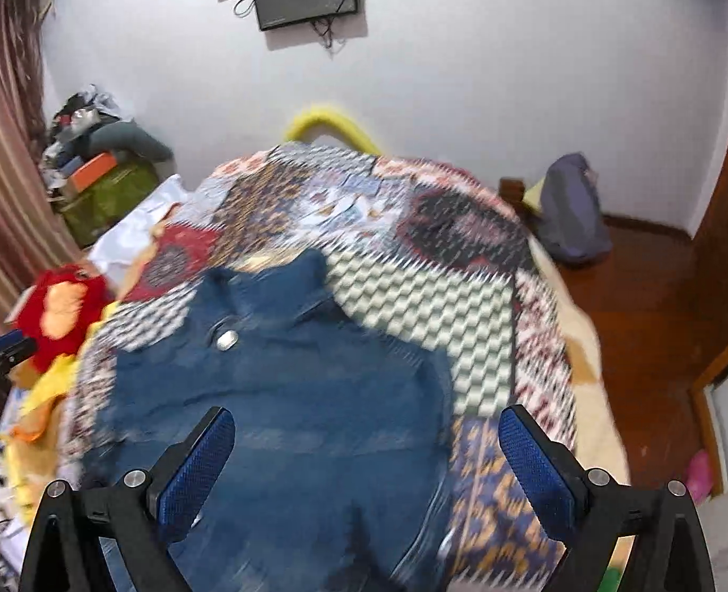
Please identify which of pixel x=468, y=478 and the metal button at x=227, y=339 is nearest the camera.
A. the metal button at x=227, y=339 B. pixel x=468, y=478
B. pixel x=468, y=478
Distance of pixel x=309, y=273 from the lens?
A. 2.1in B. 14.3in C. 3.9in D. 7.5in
B. 14.3in
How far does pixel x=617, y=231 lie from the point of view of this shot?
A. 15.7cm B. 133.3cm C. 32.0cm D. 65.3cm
B. 133.3cm
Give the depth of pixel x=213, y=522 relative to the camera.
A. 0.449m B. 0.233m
B. 0.233m
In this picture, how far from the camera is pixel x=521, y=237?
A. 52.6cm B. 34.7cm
A. 52.6cm
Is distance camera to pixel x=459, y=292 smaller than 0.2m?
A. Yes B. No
B. No
